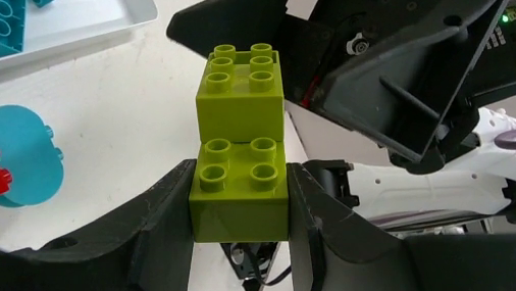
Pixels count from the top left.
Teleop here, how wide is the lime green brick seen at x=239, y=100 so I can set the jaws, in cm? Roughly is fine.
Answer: Roughly 3 centimetres.
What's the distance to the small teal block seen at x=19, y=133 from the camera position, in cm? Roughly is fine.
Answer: Roughly 24 centimetres.
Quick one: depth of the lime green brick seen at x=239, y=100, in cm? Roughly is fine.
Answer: Roughly 14 centimetres.
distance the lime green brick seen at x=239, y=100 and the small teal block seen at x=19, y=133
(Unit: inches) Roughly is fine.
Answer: Roughly 7 inches.
